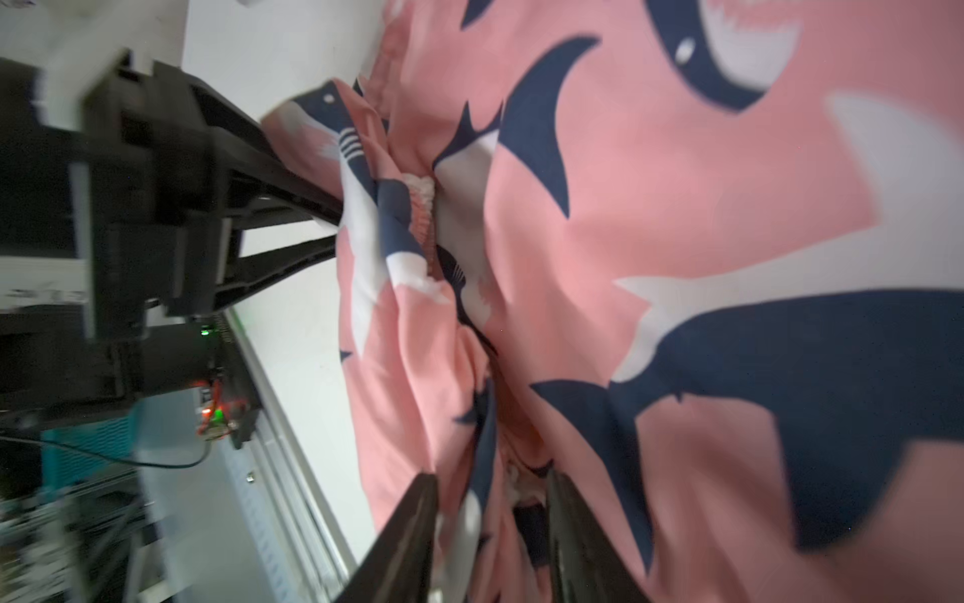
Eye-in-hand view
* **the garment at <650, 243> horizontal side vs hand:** right
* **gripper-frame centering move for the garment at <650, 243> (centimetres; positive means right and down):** (5, -6)
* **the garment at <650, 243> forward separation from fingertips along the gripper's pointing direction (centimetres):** 3
